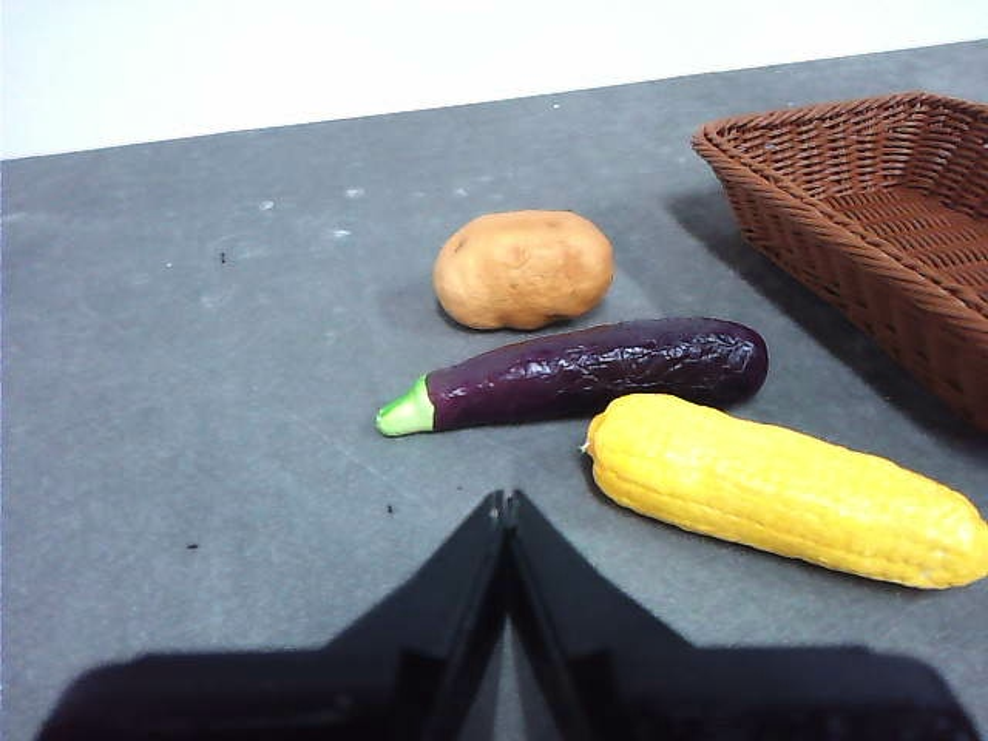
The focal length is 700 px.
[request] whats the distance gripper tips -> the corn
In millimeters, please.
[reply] Roughly 130 mm.
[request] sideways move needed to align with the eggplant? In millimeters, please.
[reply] 37 mm to the right.
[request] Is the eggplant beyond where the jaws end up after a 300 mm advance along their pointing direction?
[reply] No.
